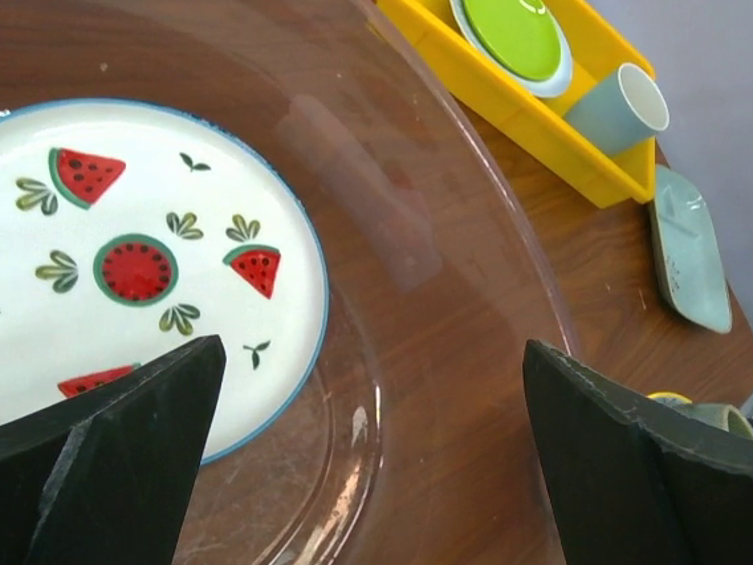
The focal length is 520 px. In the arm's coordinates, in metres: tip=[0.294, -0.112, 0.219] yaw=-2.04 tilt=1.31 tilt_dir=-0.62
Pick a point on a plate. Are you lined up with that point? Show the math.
Plate: at (135, 232)
Going straight down, the gripper lands at: (231, 418)
Offset right in the image ≈ -0.064 m
Offset up in the image ≈ 0.094 m
Image right, in the arm's axes = (cos(yaw), sin(yaw)) = (cos(-2.04), sin(-2.04)) = (-0.452, -0.892)
Image up, in the arm's axes = (-sin(yaw), cos(yaw)) = (0.892, -0.452)
Move = offset right × image right + offset up × image up = -0.064 × (-0.452, -0.892) + 0.094 × (0.892, -0.452) = (0.113, 0.015) m
New position = tip + move = (0.294, -0.112) + (0.113, 0.015) = (0.407, -0.097) m
Distance to move = √(0.113² + 0.015²) = 0.114 m
Lined up (within 0.02 m)? 0.114 ≥ 0.02, so no
